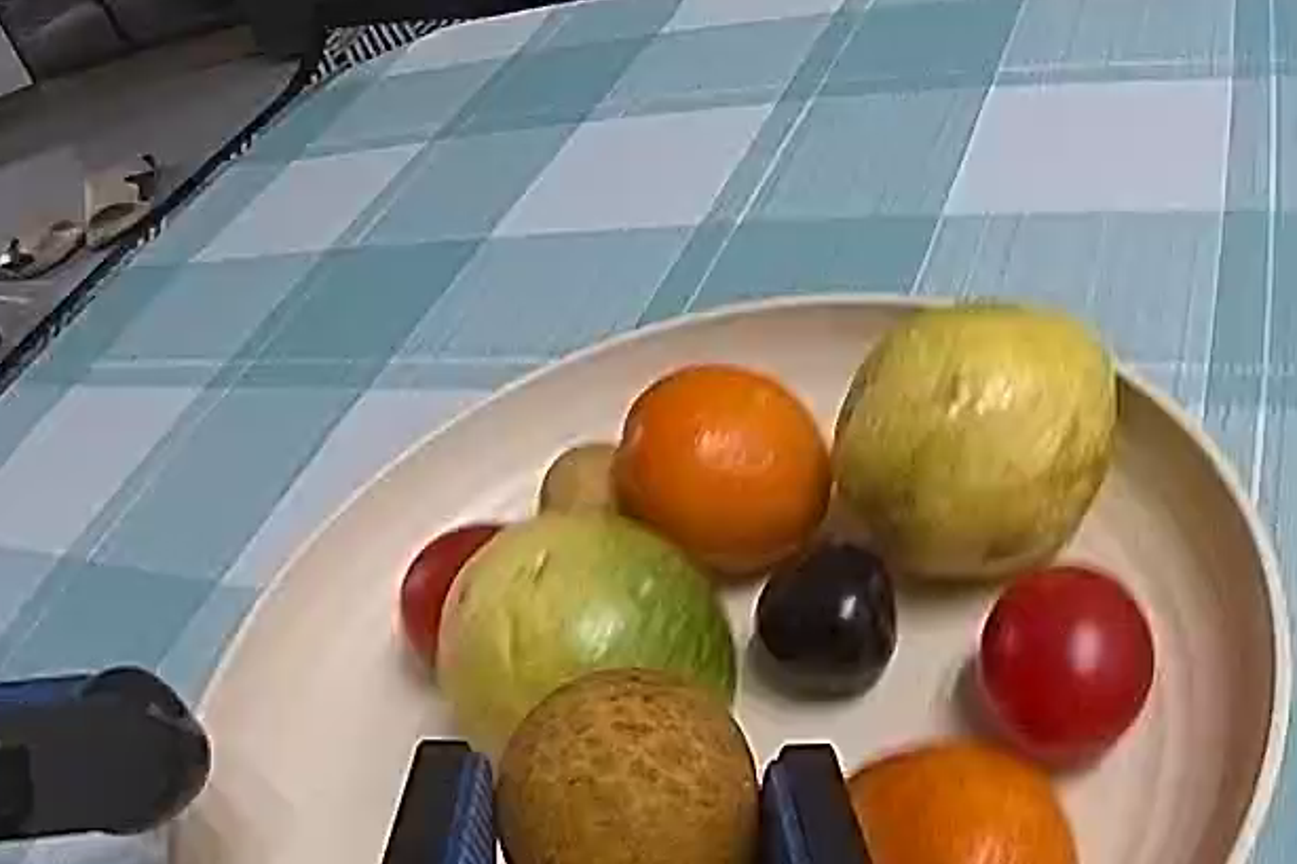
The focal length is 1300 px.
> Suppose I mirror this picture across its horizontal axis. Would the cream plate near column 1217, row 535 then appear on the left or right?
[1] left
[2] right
2
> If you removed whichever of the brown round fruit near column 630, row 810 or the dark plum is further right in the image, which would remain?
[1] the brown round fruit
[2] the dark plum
1
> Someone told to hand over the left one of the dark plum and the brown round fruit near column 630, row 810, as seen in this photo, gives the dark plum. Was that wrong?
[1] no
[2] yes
2
